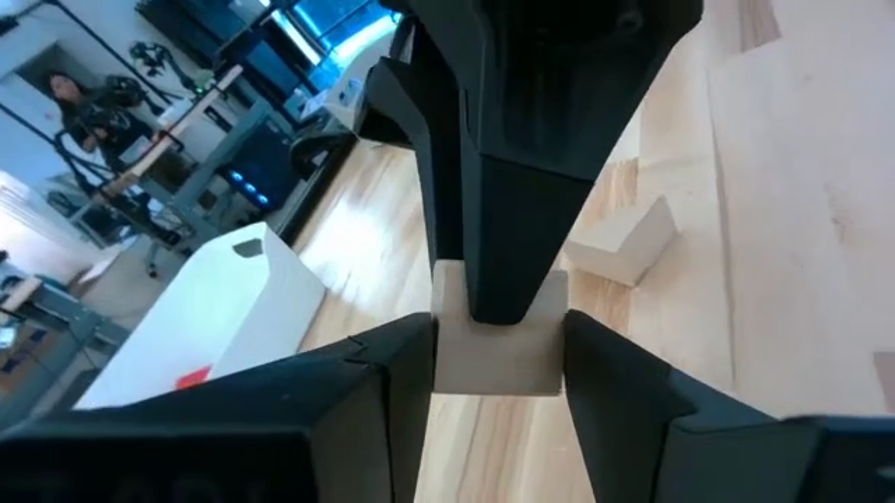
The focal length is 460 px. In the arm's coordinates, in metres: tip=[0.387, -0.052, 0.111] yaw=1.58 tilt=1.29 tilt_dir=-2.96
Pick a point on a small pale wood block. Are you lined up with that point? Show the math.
Small pale wood block: at (497, 355)
Spot straight below the gripper: (494, 335)
Offset right in the image ≈ 0.001 m
Offset up in the image ≈ -0.007 m
Image right, in the arm's axes = (cos(yaw), sin(yaw)) = (cos(1.58), sin(1.58)) = (-0.009, 1.000)
Image up, in the arm's axes = (-sin(yaw), cos(yaw)) = (-1.000, -0.009)
Move = offset right * image right + offset up * image up = 0.001 * (-0.009, 1.000) + (-0.007) * (-1.000, -0.009) = (0.007, 0.001) m
New position = tip + move = (0.387, -0.052) + (0.007, 0.001) = (0.394, -0.051) m
Distance to move = sqrt(0.007^2 + 0.001^2) = 0.007 m
Lined up (within 0.02 m)? 0.007 < 0.02, so yes
